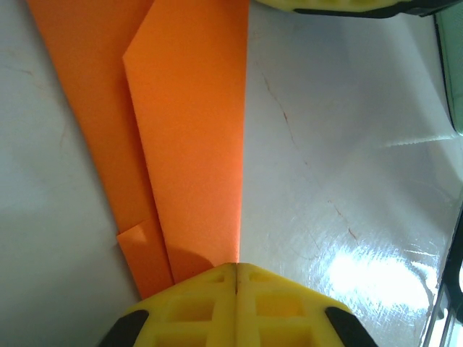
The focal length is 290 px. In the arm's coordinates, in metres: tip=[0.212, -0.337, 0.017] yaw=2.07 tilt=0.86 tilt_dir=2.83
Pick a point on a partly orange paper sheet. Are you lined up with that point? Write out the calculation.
Partly orange paper sheet: at (185, 56)
Spot straight below the gripper: (226, 275)
Gap right in the image ≈ -0.021 m
Gap up in the image ≈ 0.068 m
Image right, in the arm's axes = (cos(yaw), sin(yaw)) = (cos(2.07), sin(2.07)) = (-0.479, 0.878)
Image up, in the arm's axes = (-sin(yaw), cos(yaw)) = (-0.878, -0.479)
Move = gap right * image right + gap up * image up = -0.021 * (-0.479, 0.878) + 0.068 * (-0.878, -0.479) = (-0.050, -0.051) m
Goal = tip + move = (0.212, -0.337) + (-0.050, -0.051) = (0.162, -0.388) m
Length of the move = sqrt((-0.050)^2 + (-0.051)^2) = 0.071 m
Lined up (within 0.02 m)? 0.071 >= 0.02, so no
